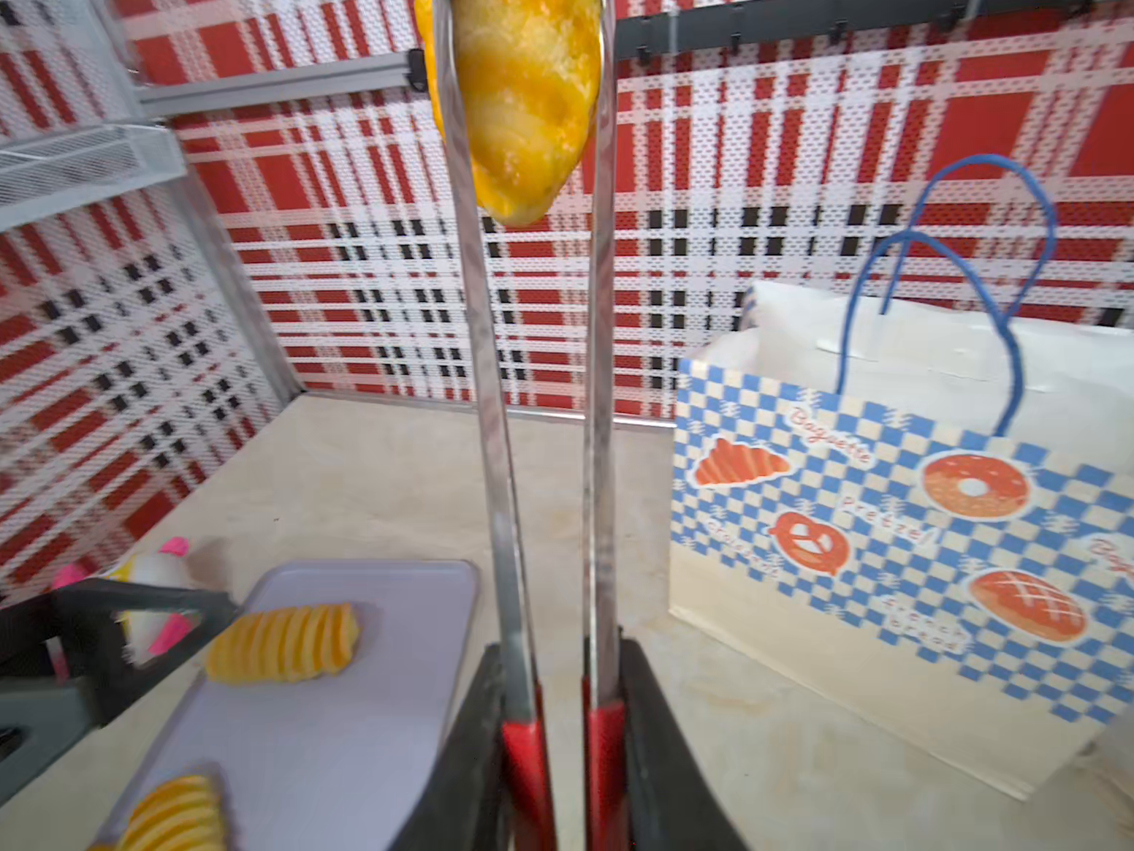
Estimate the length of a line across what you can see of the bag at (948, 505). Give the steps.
Real span ≈ 30.7 cm
Edge pixels: (842, 704), (1046, 323)
Span in the image = sqrt((1046 - 842)^2 + (704 - 323)^2) = 432 px
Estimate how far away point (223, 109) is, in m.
0.658
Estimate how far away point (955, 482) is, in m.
0.272
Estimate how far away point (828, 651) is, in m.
0.389
